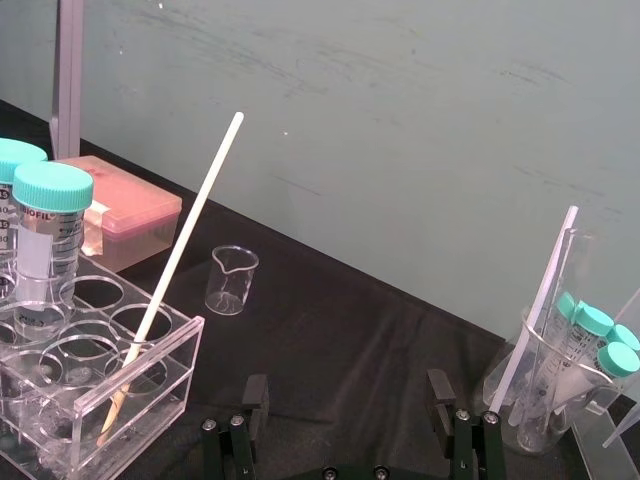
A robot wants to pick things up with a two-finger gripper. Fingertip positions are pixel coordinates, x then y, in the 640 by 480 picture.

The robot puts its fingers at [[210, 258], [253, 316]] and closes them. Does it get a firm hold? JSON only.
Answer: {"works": true}

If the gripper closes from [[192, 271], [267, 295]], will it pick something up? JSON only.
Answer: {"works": true}

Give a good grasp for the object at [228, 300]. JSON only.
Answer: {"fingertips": [[193, 277], [262, 293]]}

